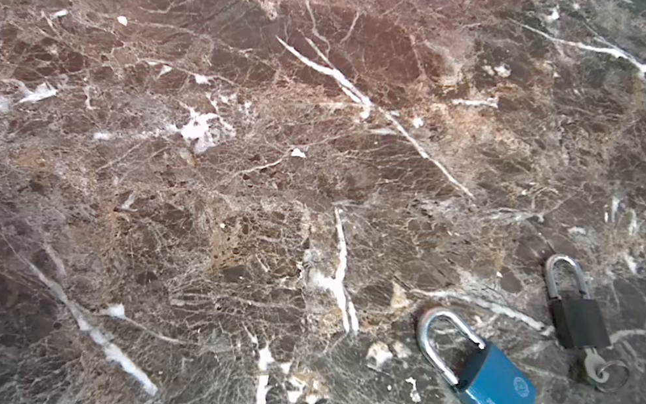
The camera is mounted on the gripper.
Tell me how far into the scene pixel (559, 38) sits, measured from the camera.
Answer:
18 inches
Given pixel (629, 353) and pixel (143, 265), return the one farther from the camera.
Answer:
pixel (629, 353)
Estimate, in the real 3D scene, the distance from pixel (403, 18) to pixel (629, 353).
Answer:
11 inches
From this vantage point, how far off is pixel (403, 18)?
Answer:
15 inches
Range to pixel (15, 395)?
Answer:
7 inches
